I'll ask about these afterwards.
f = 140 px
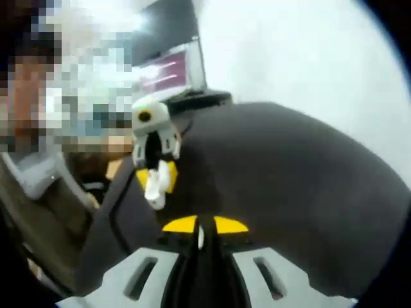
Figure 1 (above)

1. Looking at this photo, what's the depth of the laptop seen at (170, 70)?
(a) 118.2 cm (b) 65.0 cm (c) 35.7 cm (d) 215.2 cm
(b)
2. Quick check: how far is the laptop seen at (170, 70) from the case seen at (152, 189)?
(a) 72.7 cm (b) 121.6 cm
(a)
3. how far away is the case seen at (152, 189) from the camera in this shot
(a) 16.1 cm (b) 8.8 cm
(a)
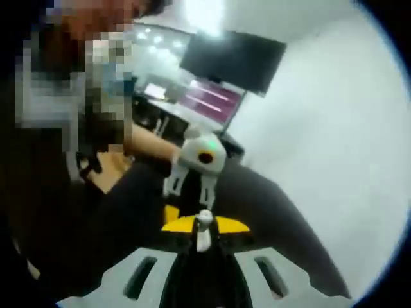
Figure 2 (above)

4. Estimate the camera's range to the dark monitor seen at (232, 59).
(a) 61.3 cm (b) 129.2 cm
(a)
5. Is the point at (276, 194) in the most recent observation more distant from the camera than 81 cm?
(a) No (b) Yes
(a)
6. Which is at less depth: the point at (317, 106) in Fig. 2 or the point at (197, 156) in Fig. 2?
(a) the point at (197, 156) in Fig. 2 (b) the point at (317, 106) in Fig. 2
(a)
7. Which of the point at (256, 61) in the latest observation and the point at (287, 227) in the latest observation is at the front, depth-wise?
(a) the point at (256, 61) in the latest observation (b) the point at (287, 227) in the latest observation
(b)
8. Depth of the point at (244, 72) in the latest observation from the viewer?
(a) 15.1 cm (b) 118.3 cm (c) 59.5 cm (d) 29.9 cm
(c)
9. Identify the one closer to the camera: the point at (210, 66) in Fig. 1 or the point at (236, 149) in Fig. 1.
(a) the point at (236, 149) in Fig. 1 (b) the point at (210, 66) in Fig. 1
(a)
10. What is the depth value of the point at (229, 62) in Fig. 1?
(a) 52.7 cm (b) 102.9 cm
(b)
